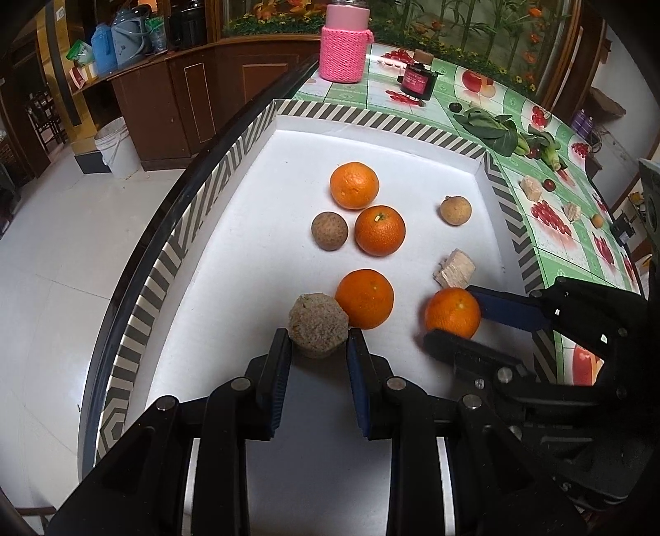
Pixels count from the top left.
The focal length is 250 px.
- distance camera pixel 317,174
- 0.198 metres.
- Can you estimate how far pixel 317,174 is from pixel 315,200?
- 0.032 metres.
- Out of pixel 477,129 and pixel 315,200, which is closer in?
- Pixel 315,200.
